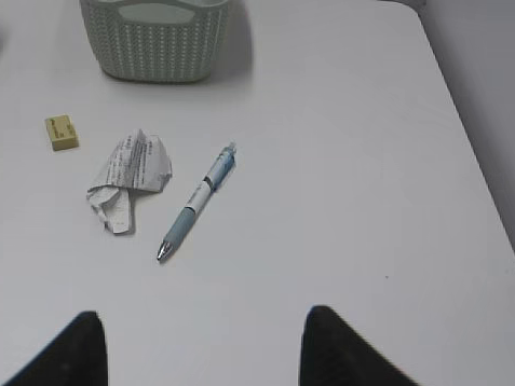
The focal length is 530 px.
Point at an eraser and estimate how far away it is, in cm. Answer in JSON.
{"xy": [61, 129], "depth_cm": 47.2}
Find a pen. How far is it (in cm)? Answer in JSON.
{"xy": [224, 164], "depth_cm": 46.4}
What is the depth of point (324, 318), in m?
0.111
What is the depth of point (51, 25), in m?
0.582
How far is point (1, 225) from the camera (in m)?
0.415
